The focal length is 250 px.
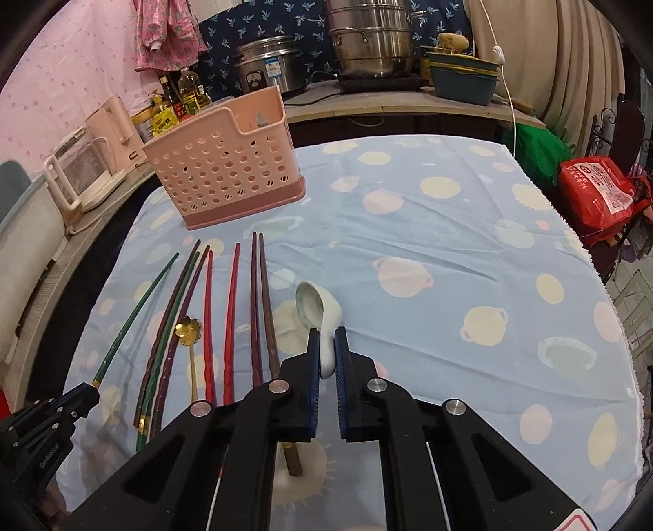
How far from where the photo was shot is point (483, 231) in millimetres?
220

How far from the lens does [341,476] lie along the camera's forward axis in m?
0.118

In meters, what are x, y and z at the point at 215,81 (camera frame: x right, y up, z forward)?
(-0.556, 0.946, 0.880)

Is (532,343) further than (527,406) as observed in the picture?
Yes

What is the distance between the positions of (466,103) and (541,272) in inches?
23.41

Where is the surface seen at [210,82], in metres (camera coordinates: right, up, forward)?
(-0.581, 0.949, 0.878)

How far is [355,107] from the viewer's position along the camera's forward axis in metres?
0.504

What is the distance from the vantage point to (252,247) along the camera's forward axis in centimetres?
26.7

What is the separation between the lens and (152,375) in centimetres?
17.9

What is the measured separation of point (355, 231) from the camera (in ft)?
0.825

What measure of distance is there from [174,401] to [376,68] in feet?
2.863

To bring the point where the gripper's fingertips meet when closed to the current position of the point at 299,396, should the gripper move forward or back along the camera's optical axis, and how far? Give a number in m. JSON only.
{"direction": "back", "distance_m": 0.059}

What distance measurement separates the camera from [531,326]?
0.492 ft

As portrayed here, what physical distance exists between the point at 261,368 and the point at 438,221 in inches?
8.50

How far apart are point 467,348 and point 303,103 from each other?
2.476ft

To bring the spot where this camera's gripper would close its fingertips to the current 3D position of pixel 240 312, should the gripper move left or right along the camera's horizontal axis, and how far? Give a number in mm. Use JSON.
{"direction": "left", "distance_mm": 79}

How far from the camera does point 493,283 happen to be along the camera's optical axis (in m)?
0.183

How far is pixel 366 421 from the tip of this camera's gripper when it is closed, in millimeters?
69

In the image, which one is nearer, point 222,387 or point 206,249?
point 222,387

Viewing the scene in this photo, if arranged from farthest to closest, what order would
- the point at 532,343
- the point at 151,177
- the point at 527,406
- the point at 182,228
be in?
the point at 151,177
the point at 182,228
the point at 532,343
the point at 527,406

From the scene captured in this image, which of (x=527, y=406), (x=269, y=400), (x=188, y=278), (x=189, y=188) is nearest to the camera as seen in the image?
(x=269, y=400)

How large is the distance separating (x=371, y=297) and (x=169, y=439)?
174 mm

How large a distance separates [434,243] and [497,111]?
0.596 m

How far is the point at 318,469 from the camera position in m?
0.123

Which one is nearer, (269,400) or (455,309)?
(269,400)

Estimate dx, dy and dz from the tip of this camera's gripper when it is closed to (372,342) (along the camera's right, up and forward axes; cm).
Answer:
(3.0, -1.2, 4.6)

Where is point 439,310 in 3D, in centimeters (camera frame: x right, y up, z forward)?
(8.5, -2.7, 18.0)
